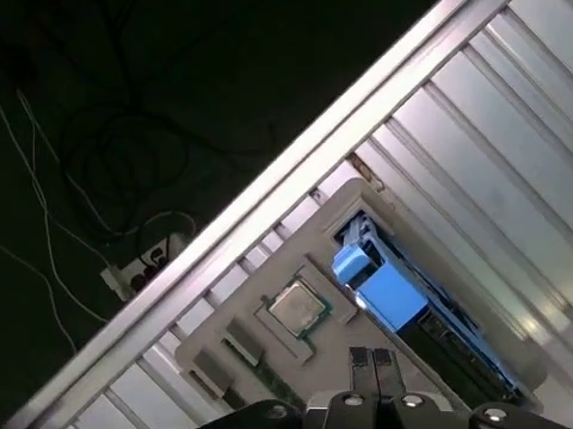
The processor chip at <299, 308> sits 35 cm from the camera.
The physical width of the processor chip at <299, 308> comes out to 4 cm.
